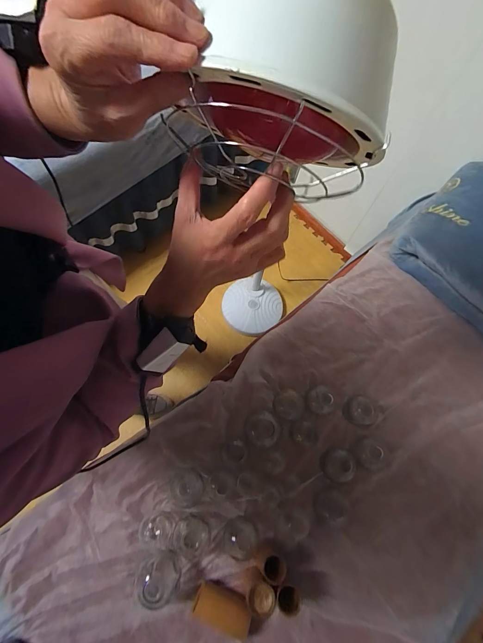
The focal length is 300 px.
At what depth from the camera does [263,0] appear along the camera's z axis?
0.629 feet

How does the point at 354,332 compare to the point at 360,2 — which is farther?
the point at 354,332

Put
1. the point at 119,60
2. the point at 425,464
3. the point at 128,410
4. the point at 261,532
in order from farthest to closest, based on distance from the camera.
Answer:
the point at 425,464, the point at 261,532, the point at 128,410, the point at 119,60

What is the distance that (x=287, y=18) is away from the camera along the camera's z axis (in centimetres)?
19.7

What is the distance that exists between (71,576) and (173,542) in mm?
200

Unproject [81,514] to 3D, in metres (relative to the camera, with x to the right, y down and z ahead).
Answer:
(-0.318, 0.386, 0.593)

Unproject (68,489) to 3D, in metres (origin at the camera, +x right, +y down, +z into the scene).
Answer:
(-0.361, 0.352, 0.622)

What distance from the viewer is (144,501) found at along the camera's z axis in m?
0.607

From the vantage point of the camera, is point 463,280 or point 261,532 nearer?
point 261,532

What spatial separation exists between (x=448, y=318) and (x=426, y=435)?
31.9 cm

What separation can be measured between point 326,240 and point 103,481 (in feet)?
4.656

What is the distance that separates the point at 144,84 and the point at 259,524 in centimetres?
69.6

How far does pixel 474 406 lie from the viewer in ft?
2.312

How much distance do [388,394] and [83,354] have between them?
0.688 metres

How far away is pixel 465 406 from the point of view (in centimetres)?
70.3

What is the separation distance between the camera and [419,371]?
0.732m

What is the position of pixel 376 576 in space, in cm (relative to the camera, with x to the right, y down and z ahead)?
(25.1, 47.3, 55.3)

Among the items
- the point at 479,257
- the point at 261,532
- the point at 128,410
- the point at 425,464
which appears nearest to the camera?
the point at 128,410

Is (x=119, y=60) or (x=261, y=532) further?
(x=261, y=532)

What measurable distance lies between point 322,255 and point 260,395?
3.517ft

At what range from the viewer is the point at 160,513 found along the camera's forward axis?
1.946ft

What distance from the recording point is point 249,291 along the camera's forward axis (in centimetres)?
138.0

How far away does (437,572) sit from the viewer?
22.63 inches
